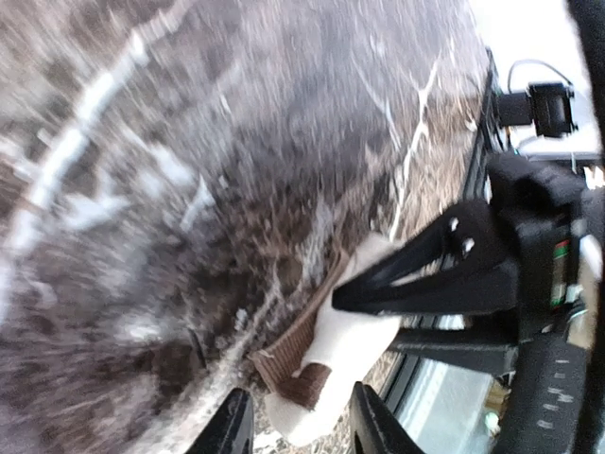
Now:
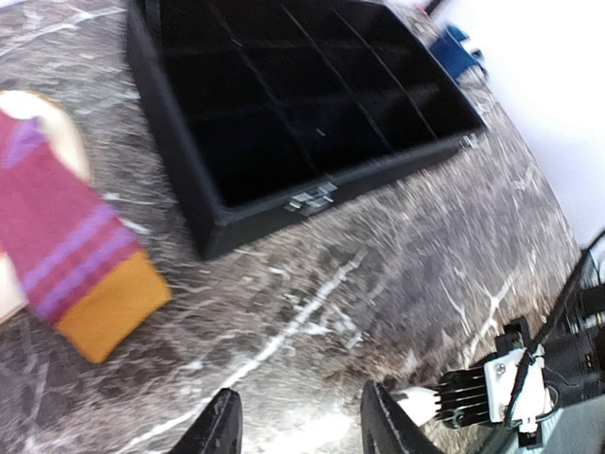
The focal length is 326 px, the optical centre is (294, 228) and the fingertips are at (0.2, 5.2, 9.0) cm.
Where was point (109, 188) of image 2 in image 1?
out of view
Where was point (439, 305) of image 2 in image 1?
[353, 98]
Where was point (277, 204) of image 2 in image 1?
out of view
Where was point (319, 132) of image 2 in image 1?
out of view
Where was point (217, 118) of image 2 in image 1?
out of view
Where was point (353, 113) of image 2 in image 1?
out of view
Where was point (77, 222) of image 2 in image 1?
out of view
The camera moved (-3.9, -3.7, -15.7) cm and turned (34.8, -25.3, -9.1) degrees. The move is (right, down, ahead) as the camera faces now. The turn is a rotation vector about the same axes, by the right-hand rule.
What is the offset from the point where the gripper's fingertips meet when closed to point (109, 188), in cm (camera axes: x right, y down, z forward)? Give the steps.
In image 1: out of view, so can't triangulate
Estimated depth ~ 22.2 cm
Right of the camera ~ -14.3 cm
Down from the camera ~ -3.1 cm
From the fingertips = (right, down, depth) - fingertips = (-14.3, -3.1, 22.2) - (0.2, 5.2, 9.0) = (-14.5, -8.3, 13.2) cm
Between the fingers? no
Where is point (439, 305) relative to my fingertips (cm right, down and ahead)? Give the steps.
In image 1: (353, 98)
Lens distortion: too large to triangulate
Estimated depth ~ 30.0 cm
Right of the camera ~ 14.6 cm
Down from the camera ~ 7.7 cm
From the fingertips = (right, down, depth) - fingertips = (14.6, 7.7, 30.0) - (0.2, 5.2, 9.0) = (14.4, 2.5, 21.0) cm
Between the fingers? no
